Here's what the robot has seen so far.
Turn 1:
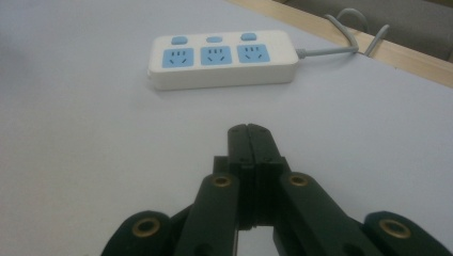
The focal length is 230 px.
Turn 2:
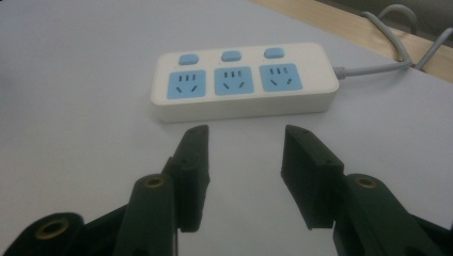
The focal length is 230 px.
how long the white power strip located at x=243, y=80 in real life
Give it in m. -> 0.16
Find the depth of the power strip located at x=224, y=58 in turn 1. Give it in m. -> 0.26
